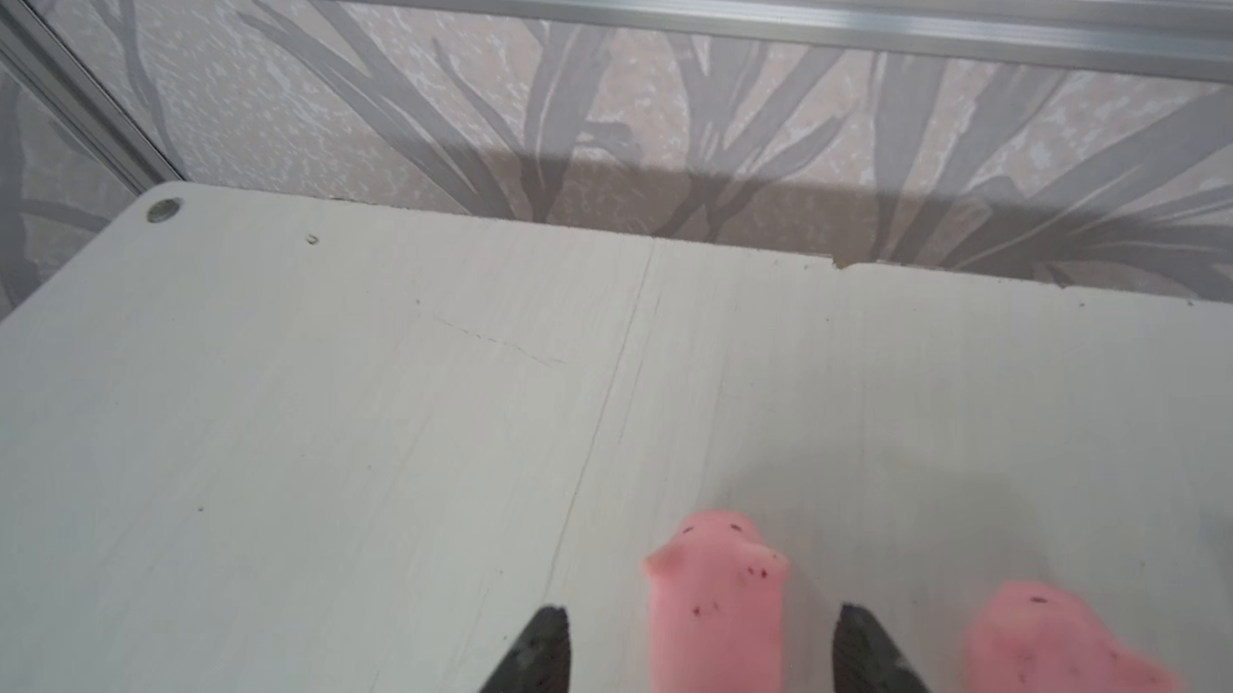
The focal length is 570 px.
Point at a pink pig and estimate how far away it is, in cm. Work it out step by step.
Location: (718, 571)
Endpoints: (650, 641), (781, 641)
Span in pixels = 781 - 650 = 131 px
True span ≈ 2.9 cm
Distance from the camera = focal length × true span / span in pixels = 570 × 2.9 / 131 = 12.6 cm
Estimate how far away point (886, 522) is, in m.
0.155
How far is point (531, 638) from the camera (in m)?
0.084
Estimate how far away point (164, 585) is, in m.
0.156
